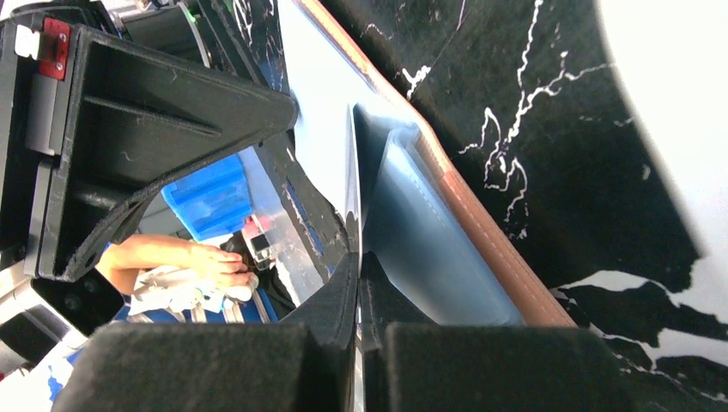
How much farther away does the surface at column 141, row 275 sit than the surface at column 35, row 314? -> 0.873 meters
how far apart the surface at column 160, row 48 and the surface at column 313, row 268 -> 0.236 meters
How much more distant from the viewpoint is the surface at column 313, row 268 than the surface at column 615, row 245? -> 0.313 meters
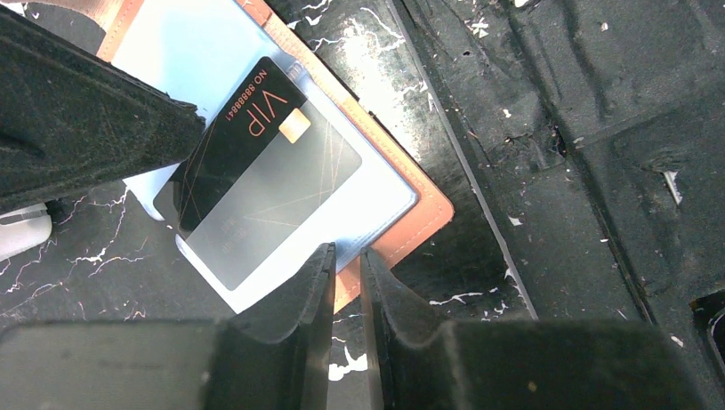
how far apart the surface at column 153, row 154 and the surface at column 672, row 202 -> 0.155 meters
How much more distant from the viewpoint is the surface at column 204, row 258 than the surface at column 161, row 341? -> 0.135 meters
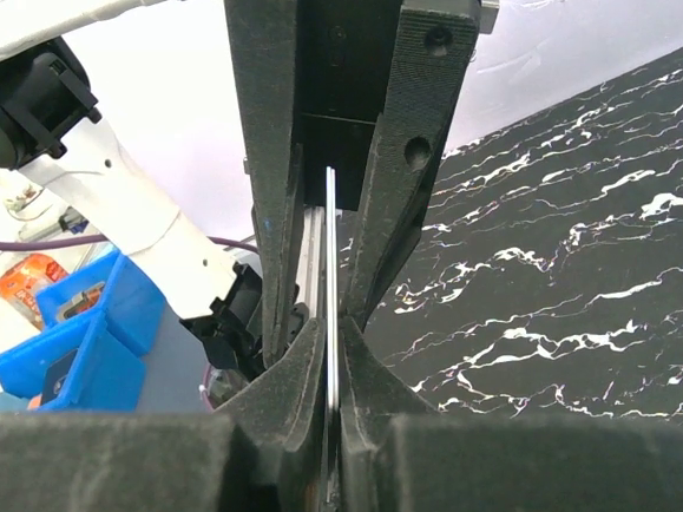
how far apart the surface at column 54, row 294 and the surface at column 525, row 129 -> 0.776 meters
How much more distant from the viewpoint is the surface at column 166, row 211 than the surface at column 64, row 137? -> 0.065 meters
